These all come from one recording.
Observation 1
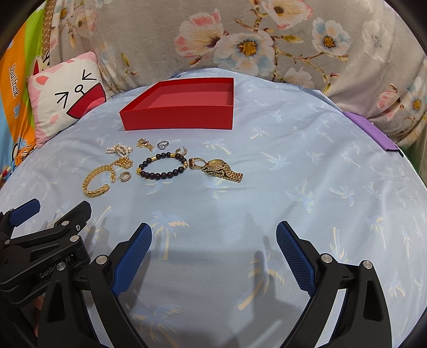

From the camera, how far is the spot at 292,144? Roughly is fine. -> Around 267 mm.
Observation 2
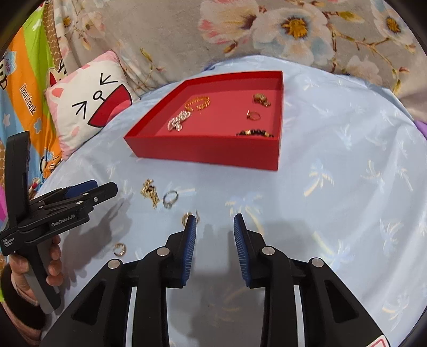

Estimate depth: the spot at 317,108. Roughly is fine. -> Around 249 mm.
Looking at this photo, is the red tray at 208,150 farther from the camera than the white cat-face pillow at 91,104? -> No.
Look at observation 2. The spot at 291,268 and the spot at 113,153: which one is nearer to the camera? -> The spot at 291,268.
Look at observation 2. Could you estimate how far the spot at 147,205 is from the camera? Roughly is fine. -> Around 195 mm.
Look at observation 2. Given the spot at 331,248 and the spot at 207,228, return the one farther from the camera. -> The spot at 207,228.
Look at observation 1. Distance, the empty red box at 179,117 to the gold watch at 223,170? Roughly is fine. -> Around 160 mm.
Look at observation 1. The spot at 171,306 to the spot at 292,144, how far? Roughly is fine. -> Around 290 mm.
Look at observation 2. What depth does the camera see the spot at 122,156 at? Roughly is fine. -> Around 298 mm.
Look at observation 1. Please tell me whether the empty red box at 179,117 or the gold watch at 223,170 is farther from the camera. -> The empty red box.
